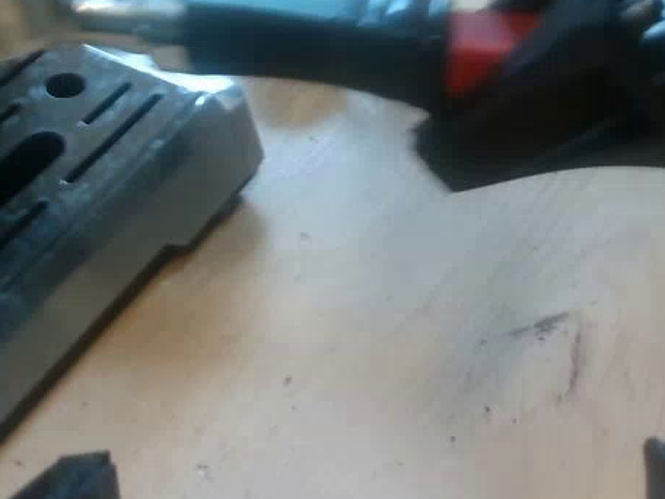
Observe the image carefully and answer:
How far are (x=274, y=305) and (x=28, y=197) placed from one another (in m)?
0.112

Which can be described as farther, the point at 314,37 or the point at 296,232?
the point at 296,232

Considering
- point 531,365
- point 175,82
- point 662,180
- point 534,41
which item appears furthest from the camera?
point 662,180

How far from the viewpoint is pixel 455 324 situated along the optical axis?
39.4cm

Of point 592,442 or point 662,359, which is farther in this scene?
point 662,359

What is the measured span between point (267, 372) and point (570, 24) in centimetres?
21.0

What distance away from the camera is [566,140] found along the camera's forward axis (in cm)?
23.3

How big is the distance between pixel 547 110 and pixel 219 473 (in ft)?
0.632

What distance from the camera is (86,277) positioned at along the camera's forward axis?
347 millimetres

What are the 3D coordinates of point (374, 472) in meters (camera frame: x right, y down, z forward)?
(0.016, 0.087, 0.343)

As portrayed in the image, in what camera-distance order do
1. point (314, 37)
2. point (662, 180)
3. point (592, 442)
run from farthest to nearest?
1. point (662, 180)
2. point (592, 442)
3. point (314, 37)

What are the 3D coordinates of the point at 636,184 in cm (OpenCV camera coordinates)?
(15.9, -3.4, 46.3)

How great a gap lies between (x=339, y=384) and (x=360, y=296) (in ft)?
0.161

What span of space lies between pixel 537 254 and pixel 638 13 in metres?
0.236

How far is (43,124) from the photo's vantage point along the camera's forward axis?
15.17 inches

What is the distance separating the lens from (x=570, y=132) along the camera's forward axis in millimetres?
231

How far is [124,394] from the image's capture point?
1.187 ft

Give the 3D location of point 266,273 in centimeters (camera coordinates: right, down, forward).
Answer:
(-3.1, 1.1, 41.0)

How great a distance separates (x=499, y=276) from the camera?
415 millimetres

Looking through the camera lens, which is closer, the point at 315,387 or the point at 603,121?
the point at 603,121

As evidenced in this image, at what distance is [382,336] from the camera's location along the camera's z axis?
38.8cm

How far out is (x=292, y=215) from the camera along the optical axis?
0.436 meters
